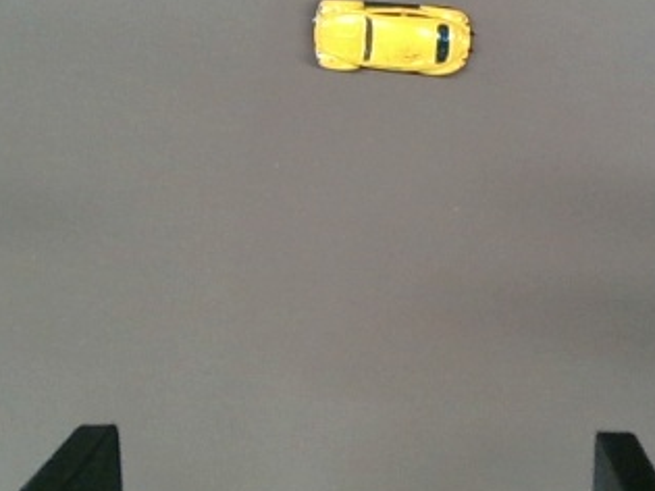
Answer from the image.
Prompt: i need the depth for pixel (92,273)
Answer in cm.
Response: Approx. 62.7cm

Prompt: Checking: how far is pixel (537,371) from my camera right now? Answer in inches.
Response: Approx. 24.7in

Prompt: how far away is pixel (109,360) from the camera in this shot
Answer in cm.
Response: Approx. 65.0cm

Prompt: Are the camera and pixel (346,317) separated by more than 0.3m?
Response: Yes

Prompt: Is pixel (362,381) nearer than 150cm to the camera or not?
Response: Yes

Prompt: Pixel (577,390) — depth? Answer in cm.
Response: Approx. 62.9cm

